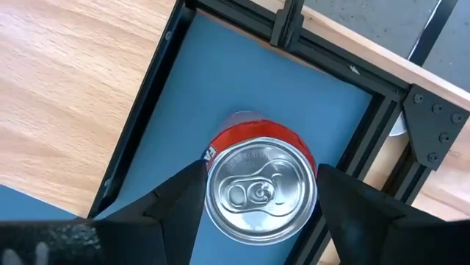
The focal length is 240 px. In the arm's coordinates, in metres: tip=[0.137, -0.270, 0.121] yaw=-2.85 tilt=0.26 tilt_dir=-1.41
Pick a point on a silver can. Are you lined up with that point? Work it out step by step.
Silver can: at (261, 187)
Where the gripper would land: (260, 174)
Error right in the picture: about 0.001 m
Error up in the picture: about -0.004 m
Picture right, in the arm's axes = (cos(yaw), sin(yaw)) = (cos(-2.85), sin(-2.85)) = (-0.958, -0.287)
Picture up, in the arm's axes = (-sin(yaw), cos(yaw)) = (0.287, -0.958)
Move = error right * picture right + error up * picture up = 0.001 * (-0.958, -0.287) + (-0.004) * (0.287, -0.958) = (-0.002, 0.004) m
Target = tip + move = (0.137, -0.270) + (-0.002, 0.004) = (0.135, -0.266) m
Distance to move = sqrt((-0.002)^2 + 0.004^2) = 0.004 m
Lined up (within 0.02 m)? 0.004 < 0.02, so yes
